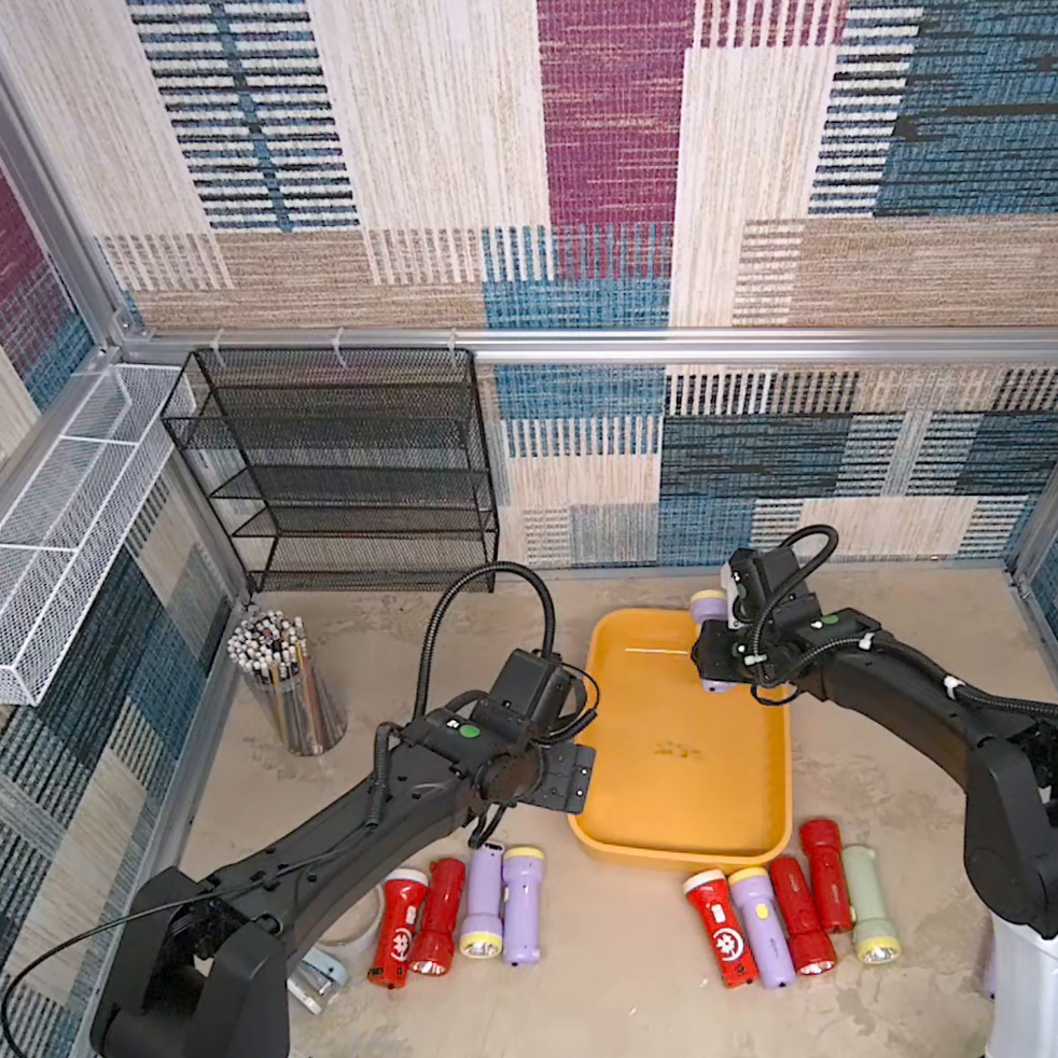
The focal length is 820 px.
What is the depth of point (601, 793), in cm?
99.3
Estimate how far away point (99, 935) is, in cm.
91.5
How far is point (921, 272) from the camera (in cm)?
91.8
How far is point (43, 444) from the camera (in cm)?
81.1
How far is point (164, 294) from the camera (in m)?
0.917
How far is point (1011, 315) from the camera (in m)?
0.961
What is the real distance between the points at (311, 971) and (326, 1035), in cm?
6.6
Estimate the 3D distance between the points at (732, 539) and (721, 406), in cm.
23.7
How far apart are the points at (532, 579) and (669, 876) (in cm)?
39.4
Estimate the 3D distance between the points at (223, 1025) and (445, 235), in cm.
78.0
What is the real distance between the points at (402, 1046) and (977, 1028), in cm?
58.0
